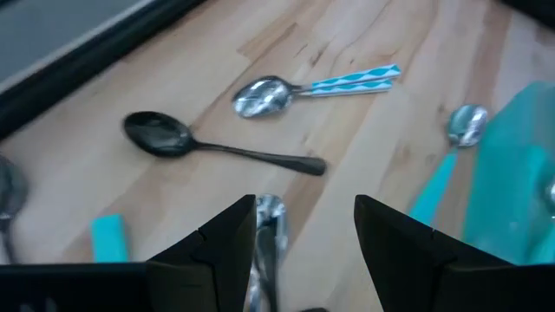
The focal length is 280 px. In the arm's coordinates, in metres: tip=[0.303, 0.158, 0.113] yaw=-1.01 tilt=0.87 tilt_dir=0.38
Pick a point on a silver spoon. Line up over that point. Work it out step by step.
Silver spoon: at (270, 227)
Going straight down, the gripper lands at: (264, 256)
Offset right in the picture: about 0.003 m
Offset up in the picture: about 0.019 m
Picture right, in the arm's axes = (cos(yaw), sin(yaw)) = (cos(-1.01), sin(-1.01)) = (0.532, -0.847)
Picture up, in the arm's axes = (-sin(yaw), cos(yaw)) = (0.847, 0.532)
Move = offset right * picture right + offset up * picture up = 0.003 * (0.532, -0.847) + 0.019 * (0.847, 0.532) = (0.018, 0.008) m
New position = tip + move = (0.303, 0.158) + (0.018, 0.008) = (0.321, 0.166) m
Length of the move = sqrt(0.018^2 + 0.008^2) = 0.01970 m
Lined up before the move (within 0.02 m)? 0.01970 < 0.02, so yes
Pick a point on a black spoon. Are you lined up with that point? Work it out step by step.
Black spoon: at (174, 139)
Going straight down, the gripper lands at: (264, 256)
Offset right in the picture: about -0.076 m
Offset up in the picture: about 0.084 m
Picture right, in the arm's axes = (cos(yaw), sin(yaw)) = (cos(-1.01), sin(-1.01)) = (0.532, -0.847)
Picture up, in the arm's axes = (-sin(yaw), cos(yaw)) = (0.847, 0.532)
Move = offset right * picture right + offset up * picture up = -0.076 * (0.532, -0.847) + 0.084 * (0.847, 0.532) = (0.031, 0.109) m
New position = tip + move = (0.303, 0.158) + (0.031, 0.109) = (0.334, 0.267) m
Length of the move = sqrt(0.031^2 + 0.109^2) = 0.113 m
Lined up (within 0.02 m)? 0.113 >= 0.02, so no
